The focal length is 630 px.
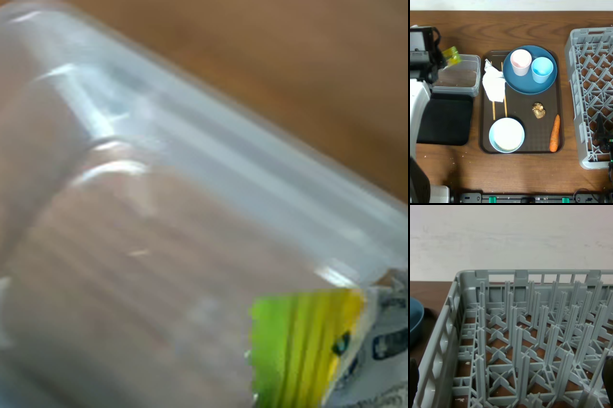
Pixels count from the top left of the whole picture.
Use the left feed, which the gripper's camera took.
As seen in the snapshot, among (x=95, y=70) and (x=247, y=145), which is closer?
(x=247, y=145)

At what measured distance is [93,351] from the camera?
288 millimetres

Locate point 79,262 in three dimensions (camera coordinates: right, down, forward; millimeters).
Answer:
(-56, 27, 302)

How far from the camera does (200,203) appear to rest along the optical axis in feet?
0.998

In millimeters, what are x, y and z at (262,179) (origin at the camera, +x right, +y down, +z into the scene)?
(25, -10, 261)

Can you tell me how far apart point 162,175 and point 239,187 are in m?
0.040

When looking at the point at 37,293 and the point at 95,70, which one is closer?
the point at 95,70

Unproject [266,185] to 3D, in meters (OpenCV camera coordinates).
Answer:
(0.027, -0.008, 0.268)

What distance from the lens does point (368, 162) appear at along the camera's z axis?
11.88 inches

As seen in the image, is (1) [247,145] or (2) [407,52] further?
(2) [407,52]

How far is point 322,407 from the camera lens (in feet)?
0.256

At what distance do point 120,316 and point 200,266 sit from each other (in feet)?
0.139

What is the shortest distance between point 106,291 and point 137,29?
0.139 meters

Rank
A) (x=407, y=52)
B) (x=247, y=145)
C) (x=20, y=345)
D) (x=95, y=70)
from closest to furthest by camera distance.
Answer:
(x=247, y=145) < (x=95, y=70) < (x=20, y=345) < (x=407, y=52)

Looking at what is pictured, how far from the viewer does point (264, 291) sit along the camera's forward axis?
11.32 inches

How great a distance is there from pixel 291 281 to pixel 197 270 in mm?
44

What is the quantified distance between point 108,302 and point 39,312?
3.1cm

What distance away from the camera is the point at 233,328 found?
0.932ft

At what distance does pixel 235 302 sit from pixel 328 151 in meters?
0.087

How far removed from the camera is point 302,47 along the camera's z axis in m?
0.325

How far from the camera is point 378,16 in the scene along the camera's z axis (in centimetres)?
32.6

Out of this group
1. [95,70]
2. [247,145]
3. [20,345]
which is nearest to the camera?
[247,145]

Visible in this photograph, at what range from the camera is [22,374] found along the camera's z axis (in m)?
0.289
